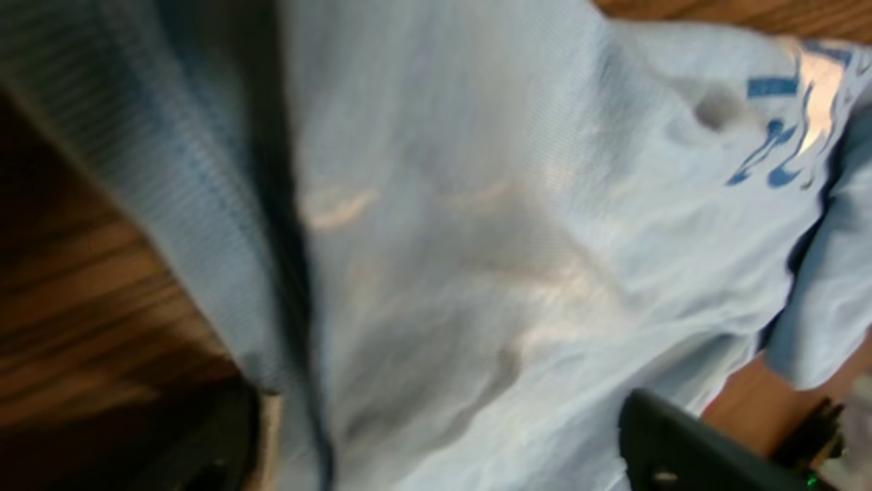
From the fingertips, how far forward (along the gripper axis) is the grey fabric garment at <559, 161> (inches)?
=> 0.7 inches
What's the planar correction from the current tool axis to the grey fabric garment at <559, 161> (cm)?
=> Right by 2.5 centimetres and up by 4.8 centimetres
